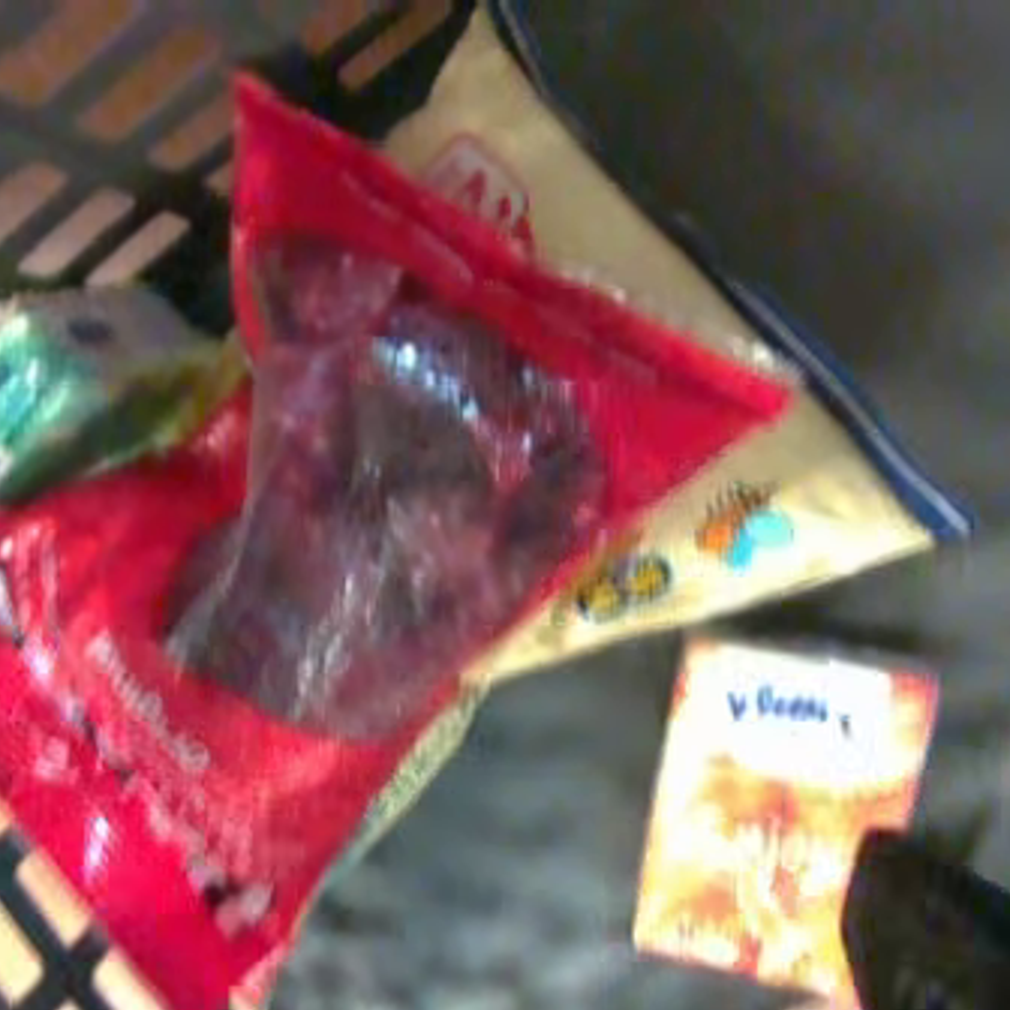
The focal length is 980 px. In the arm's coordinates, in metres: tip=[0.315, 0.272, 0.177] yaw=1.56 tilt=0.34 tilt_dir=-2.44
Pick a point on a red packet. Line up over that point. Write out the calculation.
Red packet: at (341, 572)
Going straight down, the gripper lands at: (494, 651)
Offset right in the picture ≈ -0.025 m
Offset up in the picture ≈ 0.015 m
Picture right, in the arm's axes = (cos(yaw), sin(yaw)) = (cos(1.56), sin(1.56)) = (0.011, 1.000)
Picture up, in the arm's axes = (-sin(yaw), cos(yaw)) = (-1.000, 0.011)
Move = offset right * picture right + offset up * picture up = -0.025 * (0.011, 1.000) + 0.015 * (-1.000, 0.011) = (-0.015, -0.025) m
Target = tip + move = (0.315, 0.272) + (-0.015, -0.025) = (0.300, 0.247) m
Length of the move = sqrt((-0.015)^2 + (-0.025)^2) = 0.029 m
Lined up already (within 0.02 m)? 0.029 >= 0.02, so no
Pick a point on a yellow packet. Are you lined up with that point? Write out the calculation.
Yellow packet: at (759, 485)
Going straight down, the gripper lands at: (494, 651)
Offset right in the picture ≈ 0.044 m
Offset up in the picture ≈ 0.027 m
Picture right, in the arm's axes = (cos(yaw), sin(yaw)) = (cos(1.56), sin(1.56)) = (0.011, 1.000)
Picture up, in the arm's axes = (-sin(yaw), cos(yaw)) = (-1.000, 0.011)
Move = offset right * picture right + offset up * picture up = 0.044 * (0.011, 1.000) + 0.027 * (-1.000, 0.011) = (-0.027, 0.044) m
Target = tip + move = (0.315, 0.272) + (-0.027, 0.044) = (0.288, 0.316) m
Length of the move = sqrt((-0.027)^2 + 0.044^2) = 0.052 m
Lined up (within 0.02 m)? 0.052 >= 0.02, so no
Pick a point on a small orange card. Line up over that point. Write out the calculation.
Small orange card: at (786, 813)
Going straight down, the gripper lands at: (494, 651)
Offset right in the picture ≈ 0.057 m
Offset up in the picture ≈ -0.044 m
Picture right, in the arm's axes = (cos(yaw), sin(yaw)) = (cos(1.56), sin(1.56)) = (0.011, 1.000)
Picture up, in the arm's axes = (-sin(yaw), cos(yaw)) = (-1.000, 0.011)
Move = offset right * picture right + offset up * picture up = 0.057 * (0.011, 1.000) + (-0.044) * (-1.000, 0.011) = (0.045, 0.057) m
Target = tip + move = (0.315, 0.272) + (0.045, 0.057) = (0.360, 0.329) m
Length of the move = sqrt(0.045^2 + 0.057^2) = 0.073 m
Lined up already (within 0.02 m)? 0.073 >= 0.02, so no
